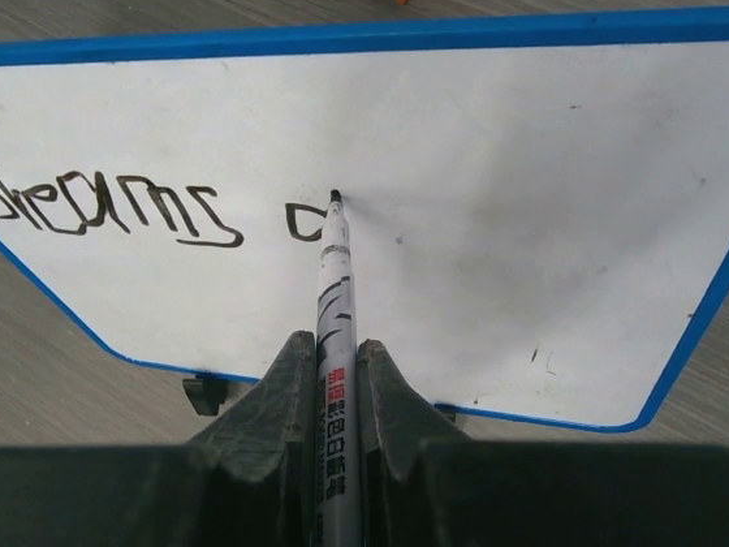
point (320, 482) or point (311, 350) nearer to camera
point (320, 482)
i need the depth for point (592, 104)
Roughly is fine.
0.13 m
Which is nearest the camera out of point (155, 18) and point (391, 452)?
point (391, 452)
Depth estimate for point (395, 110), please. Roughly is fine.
0.15 m
